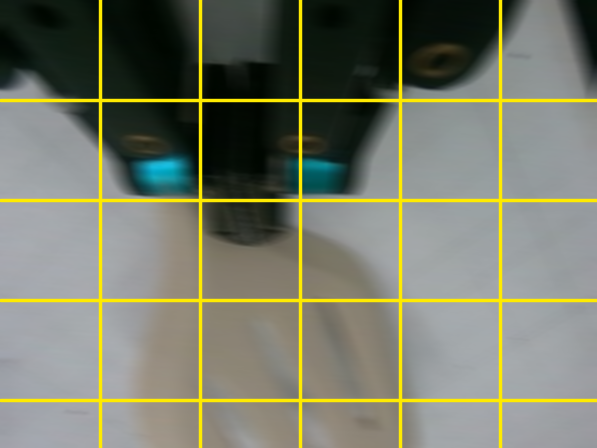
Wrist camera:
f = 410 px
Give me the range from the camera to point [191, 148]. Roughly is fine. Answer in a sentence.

The camera is 0.08 meters from point [191, 148].

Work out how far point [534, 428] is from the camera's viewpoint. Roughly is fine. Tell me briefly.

0.19 meters, roughly.

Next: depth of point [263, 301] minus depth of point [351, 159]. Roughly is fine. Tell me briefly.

0.03 meters behind.

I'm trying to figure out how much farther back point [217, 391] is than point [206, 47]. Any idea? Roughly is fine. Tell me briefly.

Around 0.07 meters deeper.

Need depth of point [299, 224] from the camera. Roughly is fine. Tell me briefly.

Estimated at 0.12 meters.

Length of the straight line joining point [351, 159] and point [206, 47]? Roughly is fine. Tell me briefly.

About 0.04 meters.

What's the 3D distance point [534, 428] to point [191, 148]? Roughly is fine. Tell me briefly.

Best guess: 0.21 meters.

